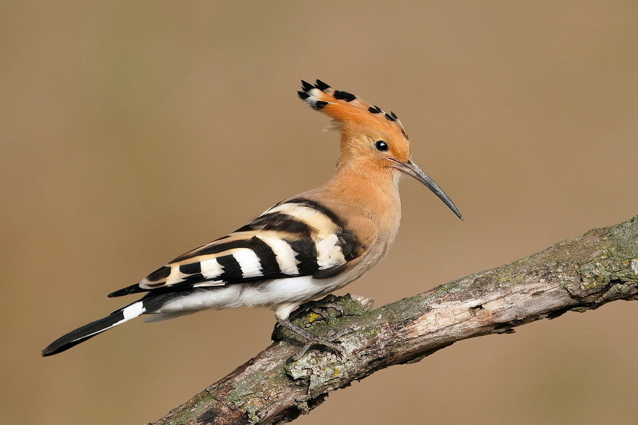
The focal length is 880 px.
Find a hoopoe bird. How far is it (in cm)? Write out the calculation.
Location: (291, 233)
Opposite edges: (42, 354), (409, 153)
Size in the image = √((409 - 42)² + (354 - 153)²) = 418 px
Real size ≈ 23.5 cm
Depth = focal length × real size / size in the image = 880 × 23.5 / 418 = 49.5 cm
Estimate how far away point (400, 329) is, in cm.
45.9
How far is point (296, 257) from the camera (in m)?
0.48
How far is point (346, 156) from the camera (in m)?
0.57
